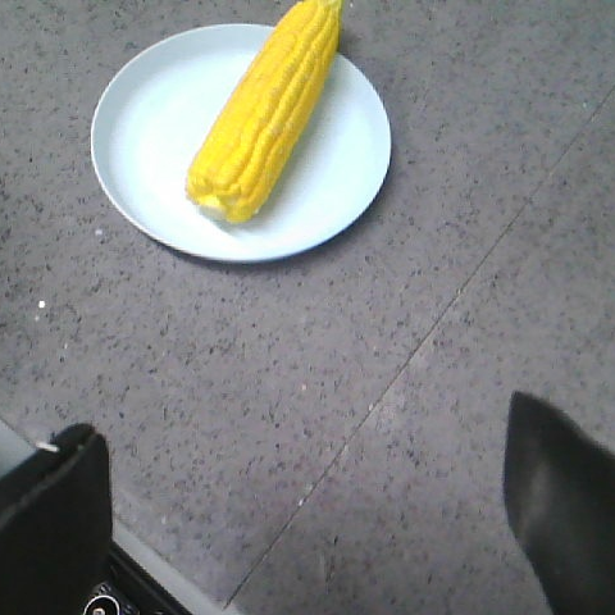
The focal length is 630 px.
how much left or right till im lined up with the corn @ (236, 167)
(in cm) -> Roughly 3.9 cm to the left for the corn @ (236, 167).
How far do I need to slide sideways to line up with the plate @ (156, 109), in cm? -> 9.8 cm to the left, more or less.
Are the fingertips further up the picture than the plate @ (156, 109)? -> No.
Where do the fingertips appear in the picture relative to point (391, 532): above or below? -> The fingertips appear above point (391, 532) in the picture.
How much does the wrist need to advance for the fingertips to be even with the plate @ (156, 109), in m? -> That'd be 0.329 m.
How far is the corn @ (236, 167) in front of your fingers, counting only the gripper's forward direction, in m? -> The corn @ (236, 167): 0.246 m.
